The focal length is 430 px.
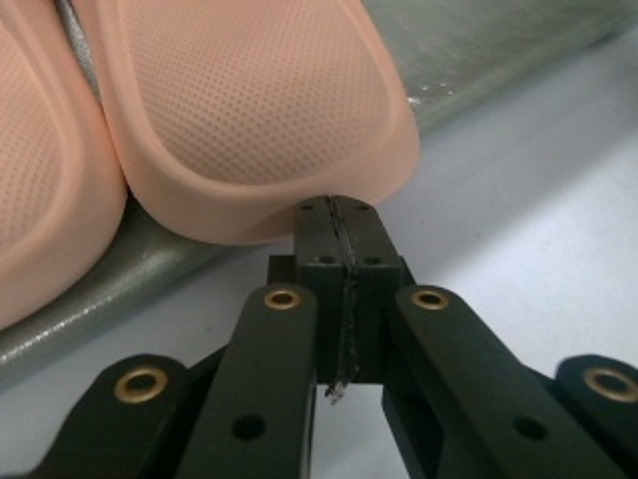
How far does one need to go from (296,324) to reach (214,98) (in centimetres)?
7.7

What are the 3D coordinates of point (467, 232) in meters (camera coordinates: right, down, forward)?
(0.049, -0.002, 0.146)

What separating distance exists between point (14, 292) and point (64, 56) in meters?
0.080

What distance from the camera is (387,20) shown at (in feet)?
0.626

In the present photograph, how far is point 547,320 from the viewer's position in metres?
0.133

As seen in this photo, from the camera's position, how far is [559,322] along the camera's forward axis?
5.26 inches

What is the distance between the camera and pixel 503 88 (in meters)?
0.176

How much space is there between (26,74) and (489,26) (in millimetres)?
182

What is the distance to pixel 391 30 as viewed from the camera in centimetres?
18.8

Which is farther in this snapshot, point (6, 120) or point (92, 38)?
point (92, 38)

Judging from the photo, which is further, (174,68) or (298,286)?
(174,68)

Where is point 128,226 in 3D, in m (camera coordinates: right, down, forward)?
(-0.058, -0.004, 0.130)

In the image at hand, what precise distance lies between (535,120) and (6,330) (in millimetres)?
191

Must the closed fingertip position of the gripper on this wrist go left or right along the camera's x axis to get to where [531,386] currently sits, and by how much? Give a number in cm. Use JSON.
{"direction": "right", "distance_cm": 2.2}

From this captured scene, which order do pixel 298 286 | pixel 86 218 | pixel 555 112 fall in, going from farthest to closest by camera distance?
pixel 555 112 > pixel 86 218 > pixel 298 286

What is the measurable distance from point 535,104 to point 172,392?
0.176 meters

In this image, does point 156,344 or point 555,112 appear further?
point 555,112

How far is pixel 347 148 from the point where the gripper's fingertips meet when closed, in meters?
0.026

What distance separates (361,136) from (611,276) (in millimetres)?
96

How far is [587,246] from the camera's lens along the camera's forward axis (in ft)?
0.482

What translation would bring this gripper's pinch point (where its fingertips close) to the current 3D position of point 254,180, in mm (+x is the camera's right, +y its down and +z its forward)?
(-23, -18, 5)

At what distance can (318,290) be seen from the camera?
80 millimetres

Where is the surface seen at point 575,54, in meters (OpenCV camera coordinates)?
(0.112, -0.081, 0.193)

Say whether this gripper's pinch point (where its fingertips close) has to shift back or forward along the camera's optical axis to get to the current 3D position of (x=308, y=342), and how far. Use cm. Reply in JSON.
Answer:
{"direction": "back", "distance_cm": 4.7}

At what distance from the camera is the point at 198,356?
0.120 meters

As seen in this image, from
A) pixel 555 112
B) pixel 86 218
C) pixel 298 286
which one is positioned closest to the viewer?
pixel 298 286

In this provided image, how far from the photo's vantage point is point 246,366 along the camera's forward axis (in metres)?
0.060
